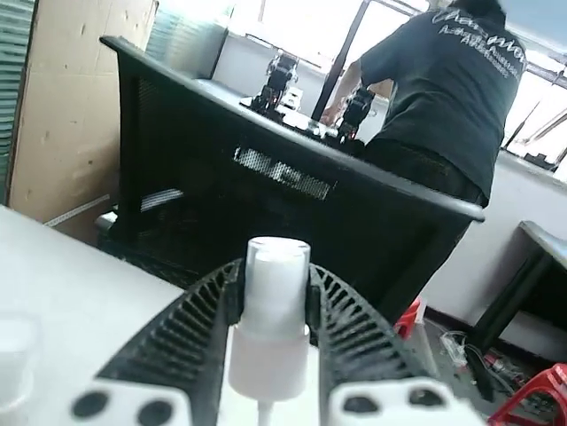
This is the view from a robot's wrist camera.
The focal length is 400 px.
(1) Say the depth of the spot at [273, 22].
Solution: roughly 246.9 cm
(2) If you measured straight from the spot at [154, 348] to the spot at [266, 349] with a ruler, what would you get?
Solution: roughly 4.6 cm
(3) What's farther from the viewpoint: the spot at [95, 335] or the spot at [266, 349]?
Solution: the spot at [95, 335]
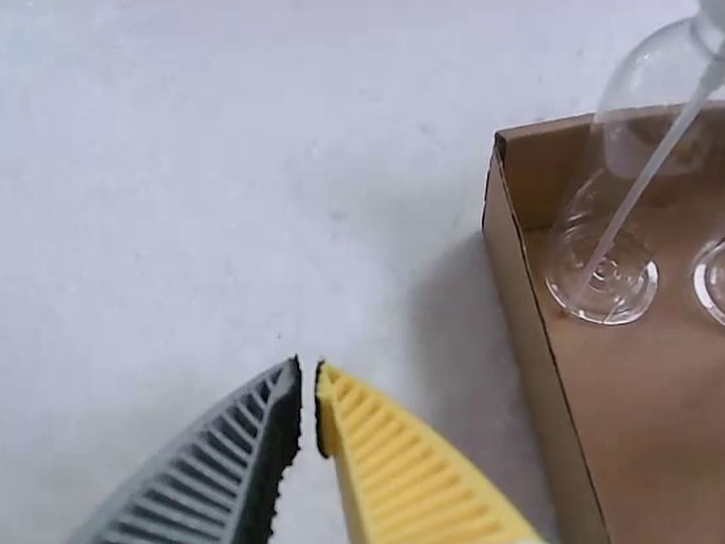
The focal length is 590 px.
(4) Say the depth of the spot at [323, 528].
Solution: roughly 16.3 cm
(5) If you measured straight from the spot at [524, 22] to the spot at [323, 528] with a ruler, what would you get?
Solution: roughly 19.8 cm
(6) What's farther from the viewpoint: the spot at [383, 187] or the spot at [116, 521]?
Solution: the spot at [383, 187]
